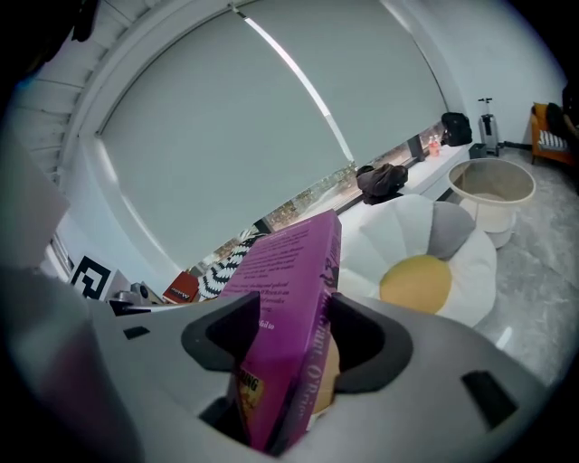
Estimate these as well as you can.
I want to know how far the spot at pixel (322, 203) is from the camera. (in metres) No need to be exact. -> 1.28 metres
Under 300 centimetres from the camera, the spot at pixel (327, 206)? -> yes
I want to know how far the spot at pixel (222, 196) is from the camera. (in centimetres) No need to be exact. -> 90 centimetres
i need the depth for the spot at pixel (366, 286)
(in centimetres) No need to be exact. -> 63 centimetres
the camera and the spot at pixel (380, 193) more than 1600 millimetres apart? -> no
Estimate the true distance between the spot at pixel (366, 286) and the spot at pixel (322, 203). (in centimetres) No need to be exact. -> 85 centimetres
